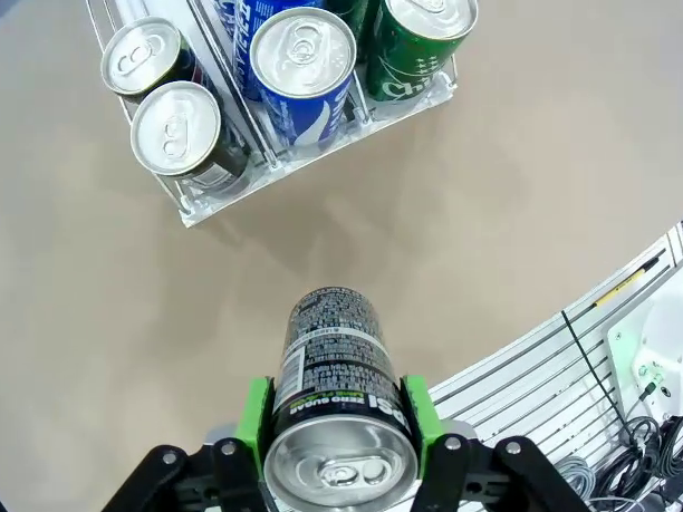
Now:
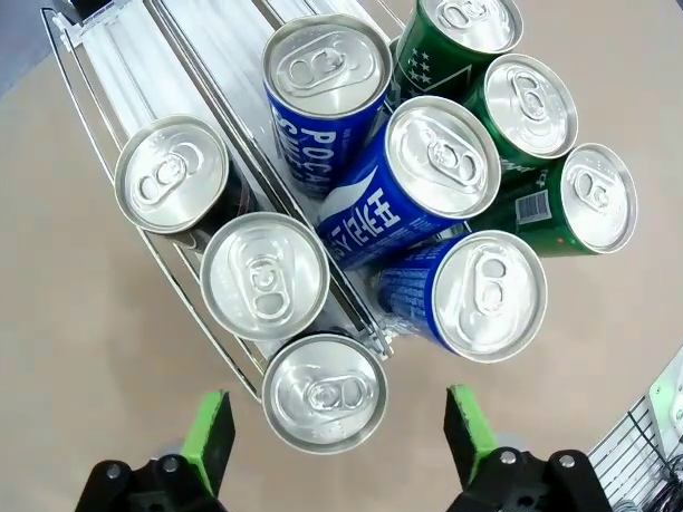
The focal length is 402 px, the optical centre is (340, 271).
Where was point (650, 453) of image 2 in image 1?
[607, 409]
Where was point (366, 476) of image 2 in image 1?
[258, 307]
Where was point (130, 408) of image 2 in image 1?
[73, 222]
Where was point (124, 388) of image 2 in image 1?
[72, 204]
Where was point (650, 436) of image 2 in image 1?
[608, 389]
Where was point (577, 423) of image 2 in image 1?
[491, 306]
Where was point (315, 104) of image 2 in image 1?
out of view
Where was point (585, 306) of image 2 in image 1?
[502, 182]
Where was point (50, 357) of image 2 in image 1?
[23, 181]
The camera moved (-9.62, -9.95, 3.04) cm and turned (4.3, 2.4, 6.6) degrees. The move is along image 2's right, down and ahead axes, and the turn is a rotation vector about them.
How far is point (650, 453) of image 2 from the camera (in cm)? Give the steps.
In image 1: (607, 409)
Lens distortion: too large to triangulate
Depth: about 47.5 cm
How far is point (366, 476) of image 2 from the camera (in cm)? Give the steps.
In image 1: (258, 307)
Lens distortion: too large to triangulate
Depth: about 28.8 cm
